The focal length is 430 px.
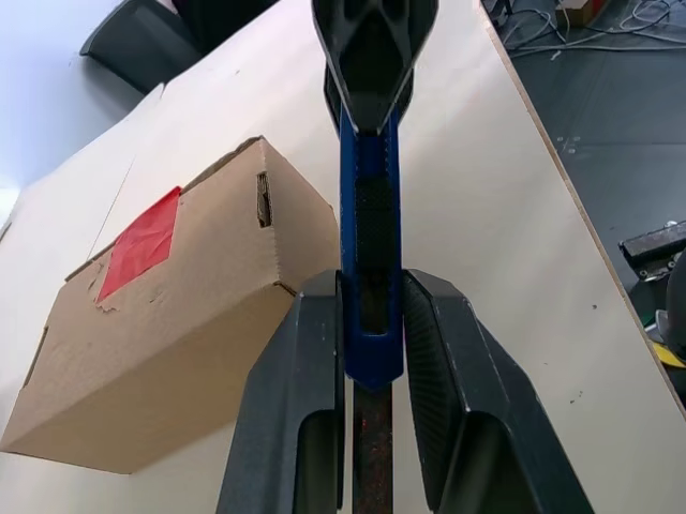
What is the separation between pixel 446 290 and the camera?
0.085 m

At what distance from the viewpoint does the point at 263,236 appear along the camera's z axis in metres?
0.155

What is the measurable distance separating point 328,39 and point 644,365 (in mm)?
133

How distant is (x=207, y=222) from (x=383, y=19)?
122 mm

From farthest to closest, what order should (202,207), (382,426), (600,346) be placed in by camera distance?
(202,207) → (600,346) → (382,426)

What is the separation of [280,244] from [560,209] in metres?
0.122

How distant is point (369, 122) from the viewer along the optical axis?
9.5cm

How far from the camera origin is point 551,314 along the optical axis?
0.518 ft

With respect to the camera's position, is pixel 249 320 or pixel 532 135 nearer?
pixel 249 320

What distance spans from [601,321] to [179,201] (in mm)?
193

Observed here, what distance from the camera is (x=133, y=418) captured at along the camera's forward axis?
7.21 inches

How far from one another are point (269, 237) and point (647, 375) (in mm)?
130

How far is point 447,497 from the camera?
0.216 ft

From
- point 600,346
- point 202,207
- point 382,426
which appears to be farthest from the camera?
point 202,207

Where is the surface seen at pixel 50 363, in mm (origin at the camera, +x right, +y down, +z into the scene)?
(-137, 50, 196)

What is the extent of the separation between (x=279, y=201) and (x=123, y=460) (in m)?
0.158

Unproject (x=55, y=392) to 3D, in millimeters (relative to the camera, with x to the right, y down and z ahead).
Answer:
(-123, 59, 179)

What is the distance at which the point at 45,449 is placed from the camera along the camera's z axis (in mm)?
186

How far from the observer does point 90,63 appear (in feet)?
2.932

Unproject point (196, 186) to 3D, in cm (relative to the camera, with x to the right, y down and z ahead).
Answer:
(-7.4, -3.5, 21.3)

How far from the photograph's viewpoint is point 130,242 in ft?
0.721

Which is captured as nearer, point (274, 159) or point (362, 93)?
point (362, 93)
